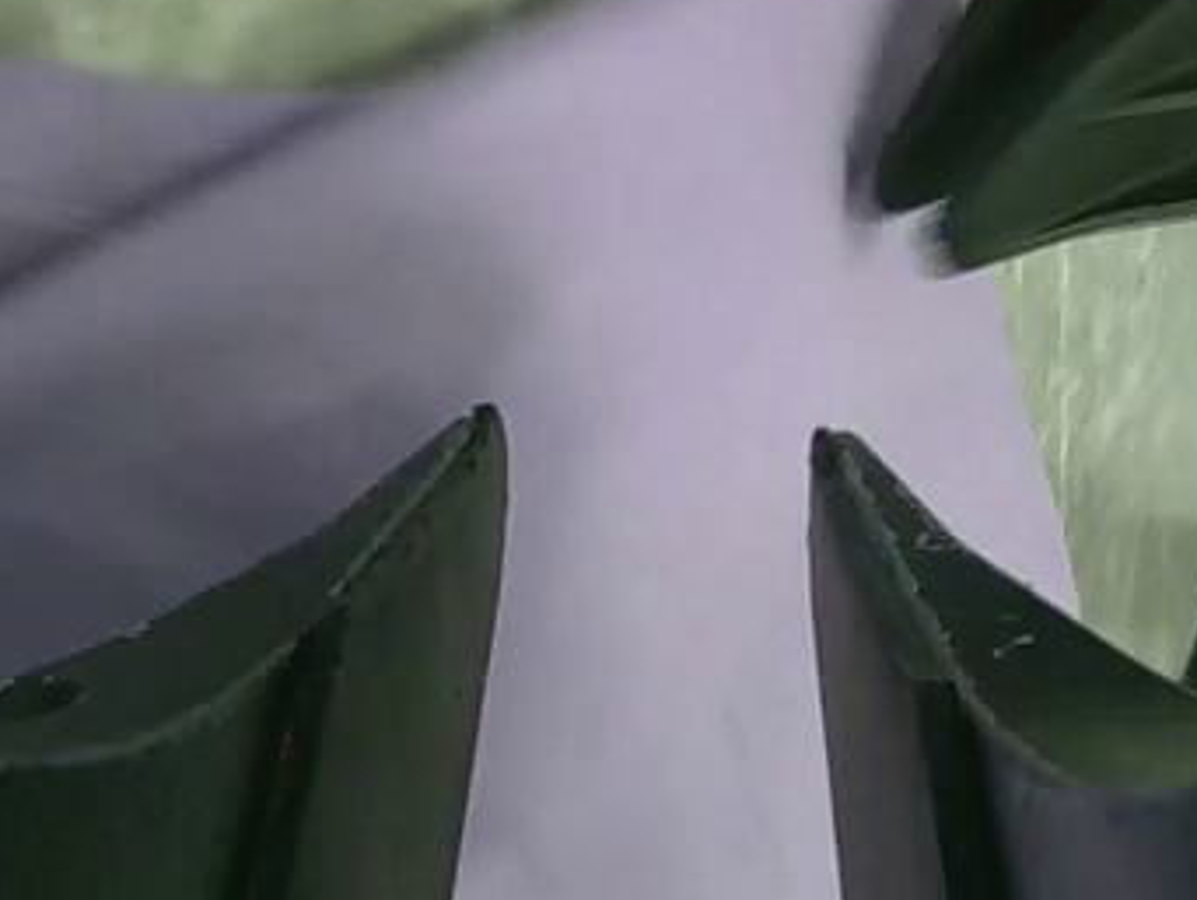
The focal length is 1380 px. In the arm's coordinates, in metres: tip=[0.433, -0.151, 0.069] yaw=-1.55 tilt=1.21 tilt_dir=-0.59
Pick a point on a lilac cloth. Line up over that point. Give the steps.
Lilac cloth: at (110, 334)
Spot straight below the gripper: (369, 426)
Gap right in the image ≈ -0.035 m
Gap up in the image ≈ 0.013 m
Image right, in the arm's axes = (cos(yaw), sin(yaw)) = (cos(-1.55), sin(-1.55)) = (0.021, -1.000)
Image up, in the arm's axes = (-sin(yaw), cos(yaw)) = (1.000, 0.021)
Move = gap right × image right + gap up × image up = -0.035 × (0.021, -1.000) + 0.013 × (1.000, 0.021) = (0.012, 0.035) m
Goal = tip + move = (0.433, -0.151) + (0.012, 0.035) = (0.445, -0.116) m
Distance to move = √(0.012² + 0.035²) = 0.037 m
Lined up before moving (within 0.02 m)? 0.037 ≥ 0.02, so no
